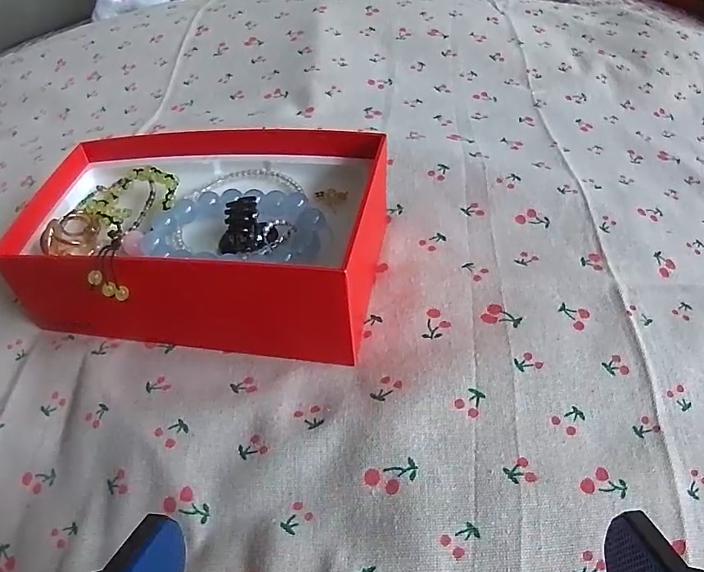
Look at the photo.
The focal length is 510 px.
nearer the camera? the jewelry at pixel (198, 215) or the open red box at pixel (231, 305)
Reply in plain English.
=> The open red box is closer to the camera.
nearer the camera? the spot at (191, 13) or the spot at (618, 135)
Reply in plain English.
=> The spot at (618, 135) is closer to the camera.
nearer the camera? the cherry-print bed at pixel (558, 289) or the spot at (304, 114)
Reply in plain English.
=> The cherry-print bed at pixel (558, 289) is closer to the camera.
